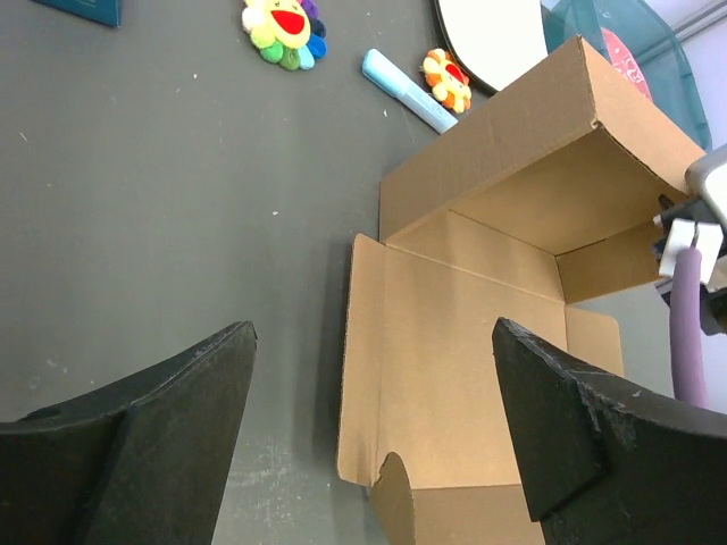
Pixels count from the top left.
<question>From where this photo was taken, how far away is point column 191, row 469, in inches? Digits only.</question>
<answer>4</answer>
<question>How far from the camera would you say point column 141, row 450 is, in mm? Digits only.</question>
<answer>79</answer>
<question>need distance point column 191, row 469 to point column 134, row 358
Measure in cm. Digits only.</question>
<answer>16</answer>
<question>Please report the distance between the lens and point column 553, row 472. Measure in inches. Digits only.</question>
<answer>4</answer>
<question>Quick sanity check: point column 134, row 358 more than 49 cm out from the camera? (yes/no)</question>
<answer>no</answer>
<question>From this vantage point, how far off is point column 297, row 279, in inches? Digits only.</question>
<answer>12</answer>
